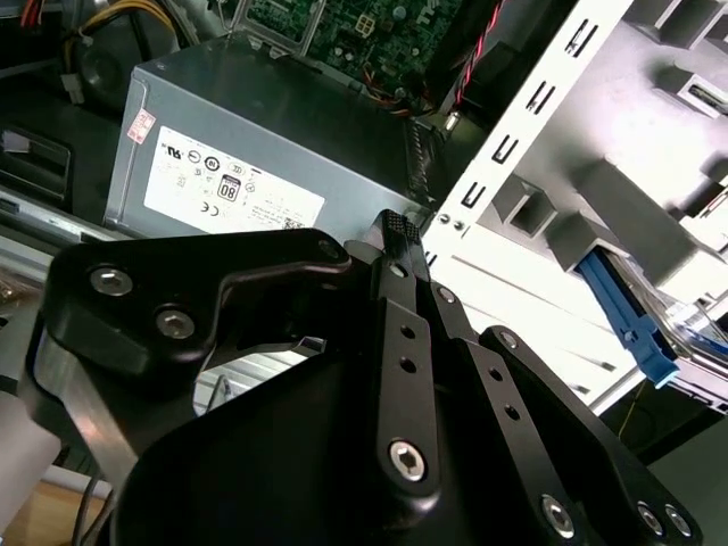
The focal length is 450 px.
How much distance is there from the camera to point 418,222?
21.2 centimetres

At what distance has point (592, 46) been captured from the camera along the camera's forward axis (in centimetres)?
15.4

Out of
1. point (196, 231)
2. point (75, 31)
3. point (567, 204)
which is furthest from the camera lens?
point (567, 204)

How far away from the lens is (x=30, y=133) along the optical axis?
202 mm

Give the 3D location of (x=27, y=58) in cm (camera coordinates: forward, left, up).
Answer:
(28.8, 21.6, 13.7)

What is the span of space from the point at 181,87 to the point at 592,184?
0.298m

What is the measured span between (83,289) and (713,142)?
16.27 inches

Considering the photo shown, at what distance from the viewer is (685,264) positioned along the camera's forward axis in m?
0.232

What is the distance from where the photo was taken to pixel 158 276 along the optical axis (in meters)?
0.080

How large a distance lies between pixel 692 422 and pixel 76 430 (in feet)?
7.016

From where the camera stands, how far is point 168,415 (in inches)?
2.76

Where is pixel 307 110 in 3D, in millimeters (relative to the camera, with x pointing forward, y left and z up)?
(236, 29, 84)

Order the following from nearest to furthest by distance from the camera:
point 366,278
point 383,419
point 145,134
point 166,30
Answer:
point 383,419 → point 366,278 → point 145,134 → point 166,30

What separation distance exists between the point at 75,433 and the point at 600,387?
520mm

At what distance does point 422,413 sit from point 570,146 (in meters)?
0.328

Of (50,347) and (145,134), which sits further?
(145,134)

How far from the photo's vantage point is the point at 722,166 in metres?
0.336

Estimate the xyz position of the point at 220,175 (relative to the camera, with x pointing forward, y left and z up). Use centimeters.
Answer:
(20.5, 6.5, 4.3)

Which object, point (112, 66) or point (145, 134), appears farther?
point (112, 66)

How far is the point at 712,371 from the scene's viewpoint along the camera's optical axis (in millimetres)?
260

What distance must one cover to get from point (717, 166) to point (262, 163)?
34.5cm

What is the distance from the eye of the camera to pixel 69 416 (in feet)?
0.259

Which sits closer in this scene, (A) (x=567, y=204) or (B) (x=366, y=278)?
(B) (x=366, y=278)
